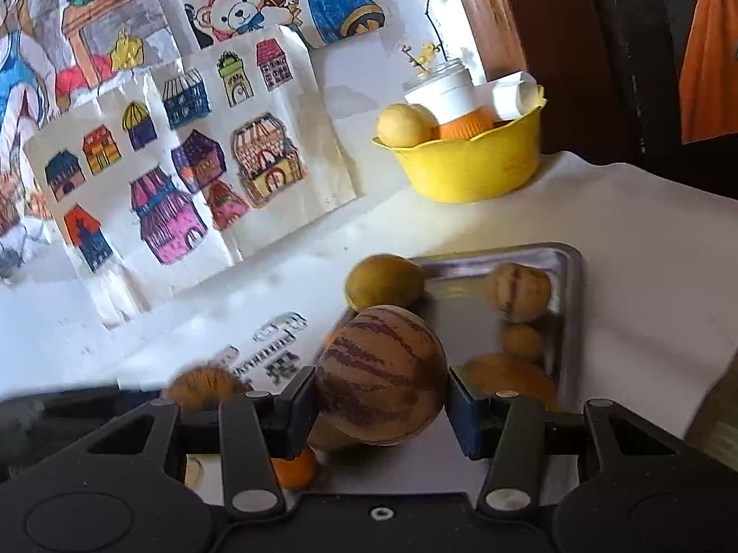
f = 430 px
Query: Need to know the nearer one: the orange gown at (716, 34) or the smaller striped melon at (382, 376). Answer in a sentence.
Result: Out of the orange gown at (716, 34) and the smaller striped melon at (382, 376), closest to the camera is the smaller striped melon.
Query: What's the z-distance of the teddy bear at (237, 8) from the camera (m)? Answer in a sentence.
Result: Relative to the camera, the teddy bear at (237, 8) sits at a depth of 0.432 m.
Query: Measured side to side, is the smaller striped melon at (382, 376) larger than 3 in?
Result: nope
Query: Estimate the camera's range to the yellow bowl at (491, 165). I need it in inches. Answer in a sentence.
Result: The yellow bowl at (491, 165) is at a depth of 17.7 in.
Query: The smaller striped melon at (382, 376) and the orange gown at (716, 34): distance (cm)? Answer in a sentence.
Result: A string stretched from the smaller striped melon at (382, 376) to the orange gown at (716, 34) would measure 85.4 cm.
